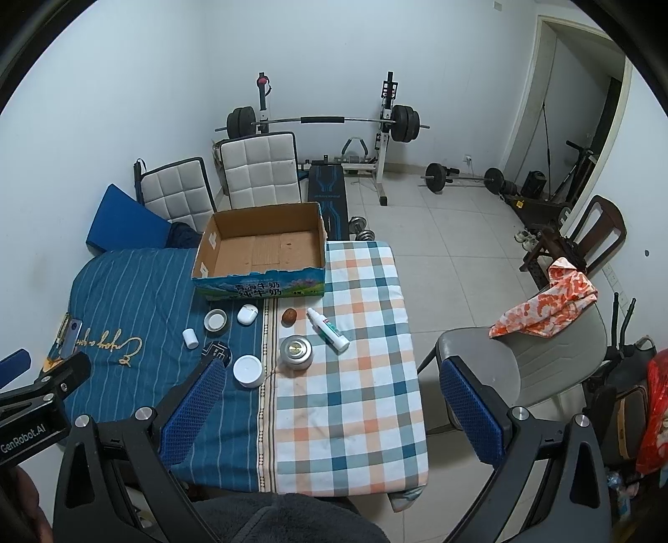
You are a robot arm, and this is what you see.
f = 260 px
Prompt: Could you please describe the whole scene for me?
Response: A table covered with a blue striped cloth and a checked cloth holds a cardboard box and several small items, with black gripper arms in the foreground. Behind it, a white-walled room has a barbell on a rack, another barbell on the tiled floor and some padded chairs. On the right there are more chairs, an orange and white cloth, some bags and an open doorway.

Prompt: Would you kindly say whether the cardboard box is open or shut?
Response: The cardboard box is open at the top.

Prompt: Give an estimate of the distance between the surface at column 388, row 484 and the table near column 355, row 409.
Response: Approximately 0.18 metres.

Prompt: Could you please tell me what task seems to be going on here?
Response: Someone seems to be getting ready to use the grippers to handle the small items on the table, perhaps to pack them away.

